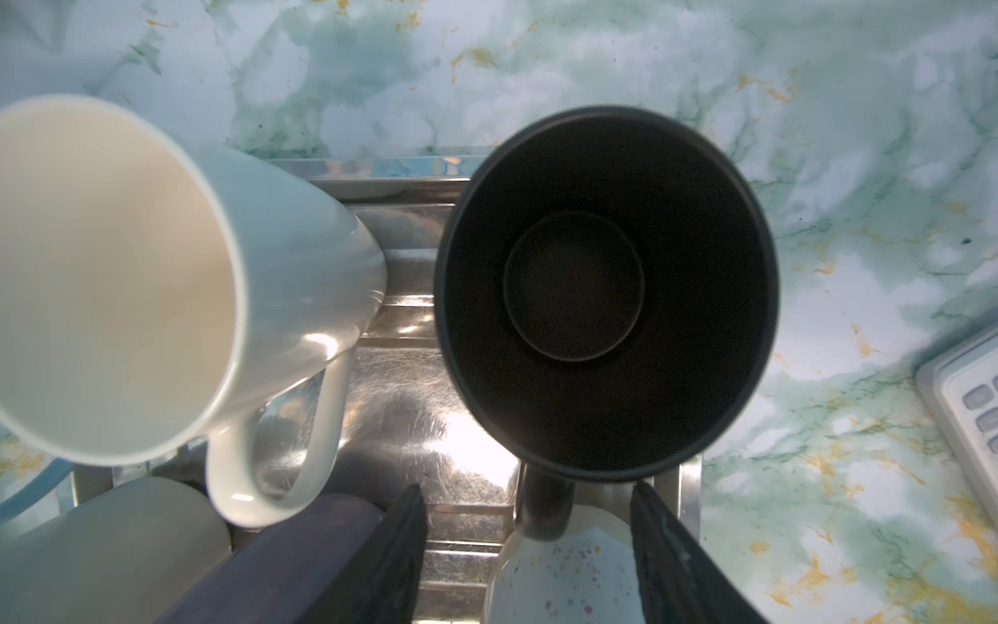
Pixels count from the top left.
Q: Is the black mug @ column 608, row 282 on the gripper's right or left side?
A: Right.
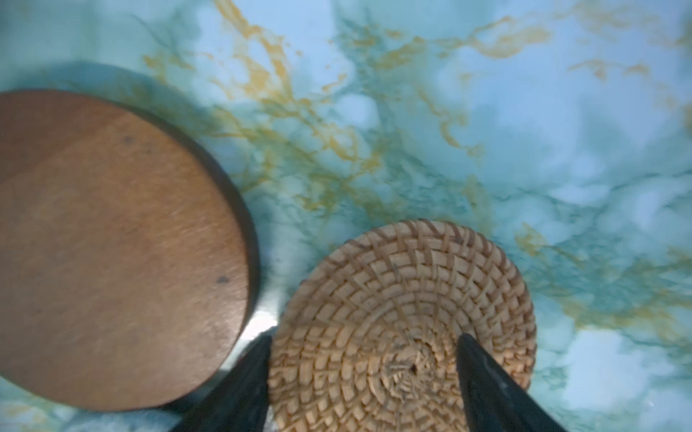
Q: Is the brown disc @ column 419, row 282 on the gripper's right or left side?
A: Right.
